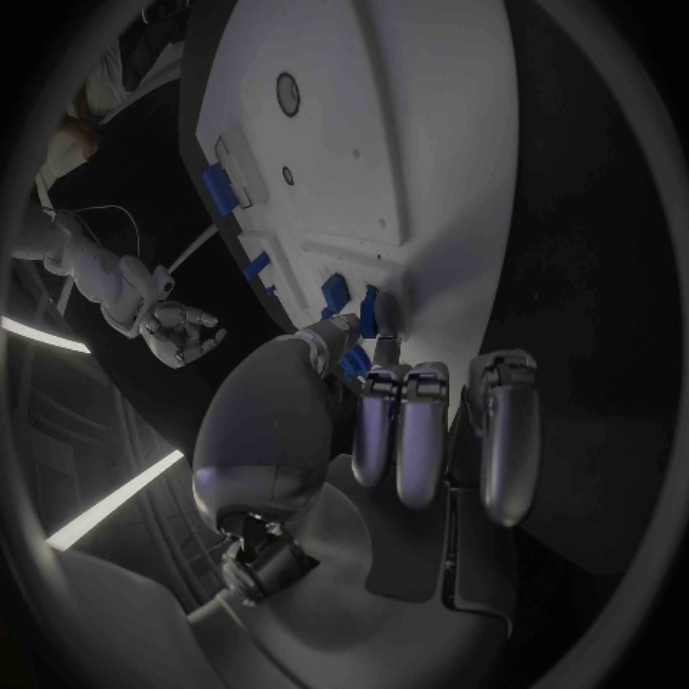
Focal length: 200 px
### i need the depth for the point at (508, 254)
2.5 inches

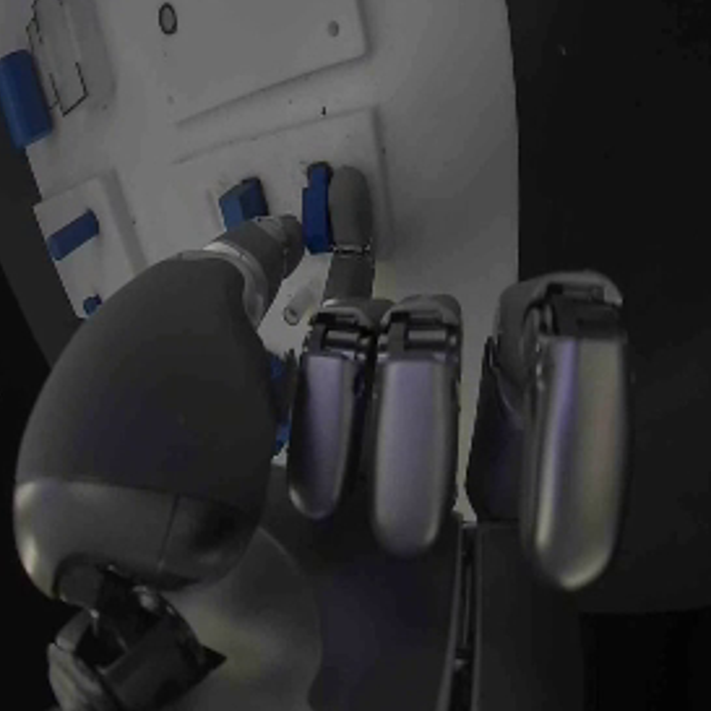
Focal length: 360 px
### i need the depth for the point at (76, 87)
5.2 inches

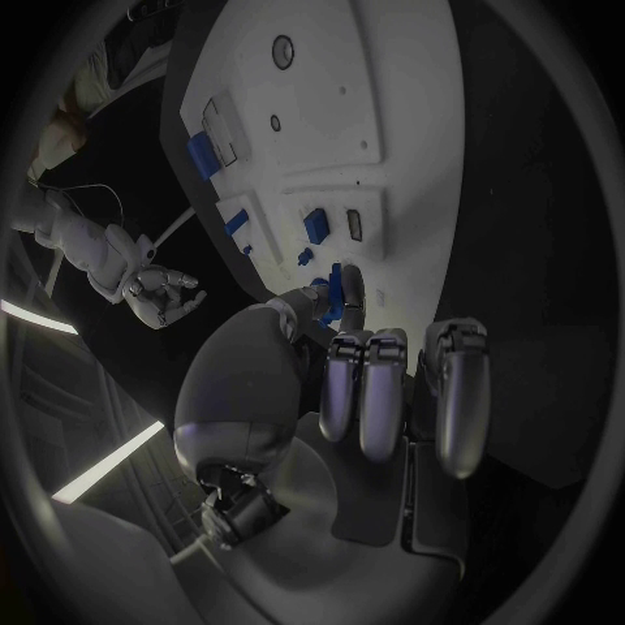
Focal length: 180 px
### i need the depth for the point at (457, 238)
3.7 inches

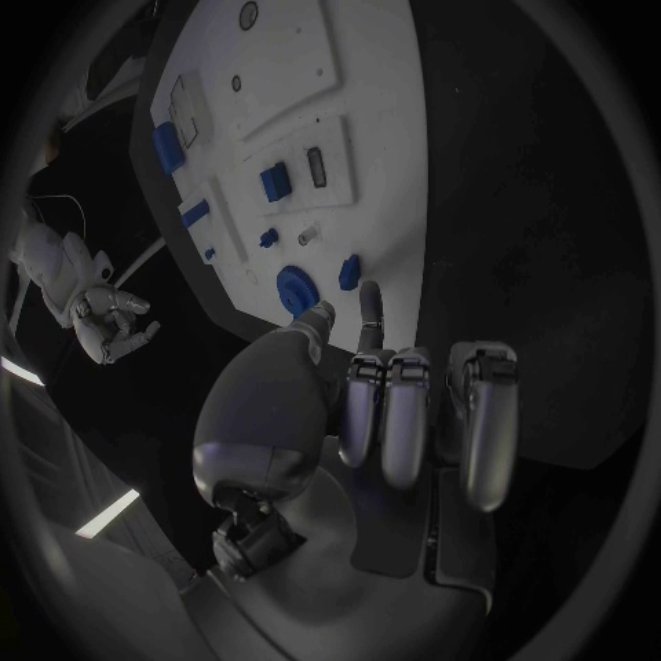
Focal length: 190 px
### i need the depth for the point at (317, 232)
6.6 inches

